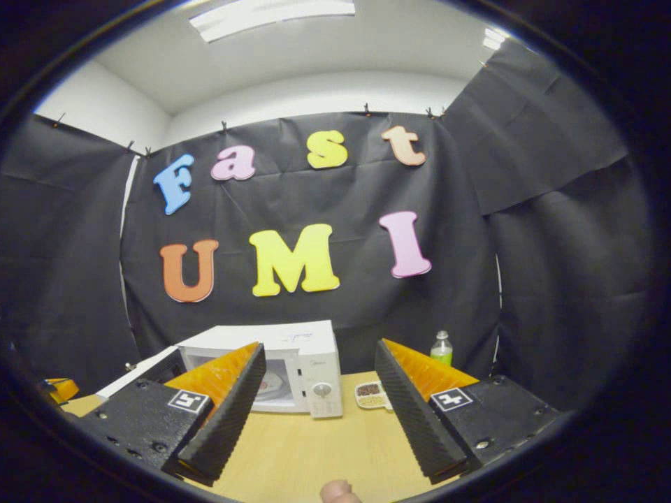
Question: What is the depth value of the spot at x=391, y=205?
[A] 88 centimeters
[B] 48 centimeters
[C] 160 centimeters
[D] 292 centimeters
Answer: A

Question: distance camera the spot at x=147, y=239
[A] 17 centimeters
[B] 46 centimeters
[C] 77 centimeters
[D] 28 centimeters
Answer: C

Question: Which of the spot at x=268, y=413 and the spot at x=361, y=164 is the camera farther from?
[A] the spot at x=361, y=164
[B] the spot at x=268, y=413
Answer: A

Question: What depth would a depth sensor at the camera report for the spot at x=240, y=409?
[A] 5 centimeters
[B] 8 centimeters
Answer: B

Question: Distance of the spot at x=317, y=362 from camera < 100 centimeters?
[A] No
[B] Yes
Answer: B

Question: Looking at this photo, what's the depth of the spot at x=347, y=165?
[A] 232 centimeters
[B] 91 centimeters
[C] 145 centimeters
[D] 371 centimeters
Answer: B

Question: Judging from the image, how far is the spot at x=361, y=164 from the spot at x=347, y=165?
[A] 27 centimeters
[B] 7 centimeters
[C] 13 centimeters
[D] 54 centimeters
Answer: B

